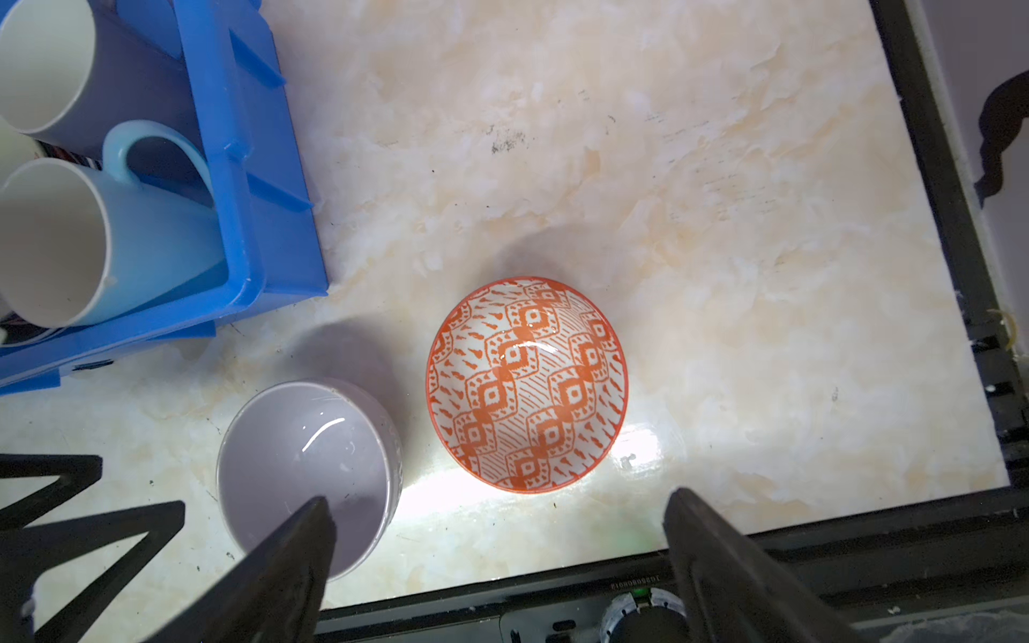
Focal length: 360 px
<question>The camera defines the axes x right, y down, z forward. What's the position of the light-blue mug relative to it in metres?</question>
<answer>-0.194, -0.032, 0.206</answer>
